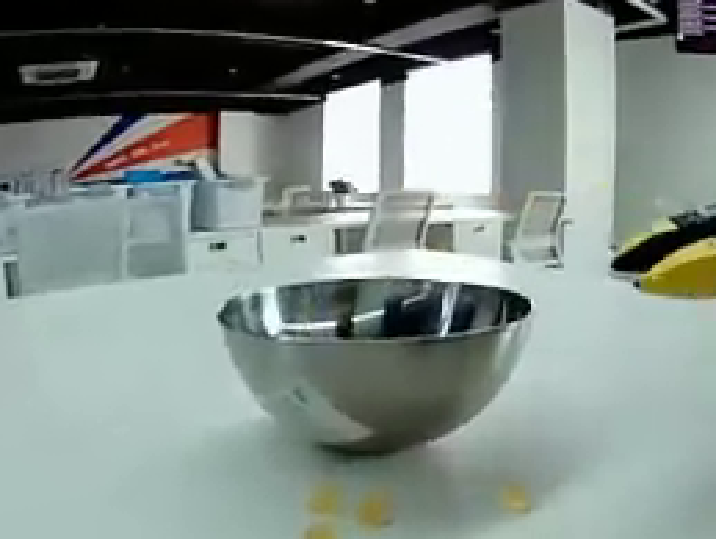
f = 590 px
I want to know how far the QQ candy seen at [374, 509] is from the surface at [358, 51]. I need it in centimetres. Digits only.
614
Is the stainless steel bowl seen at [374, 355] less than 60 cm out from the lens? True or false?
True
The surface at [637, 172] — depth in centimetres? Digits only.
476
